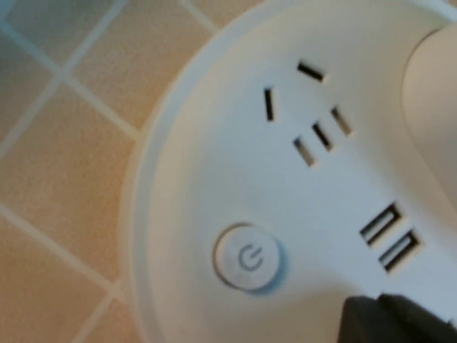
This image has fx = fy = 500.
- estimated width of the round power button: 1.6 cm
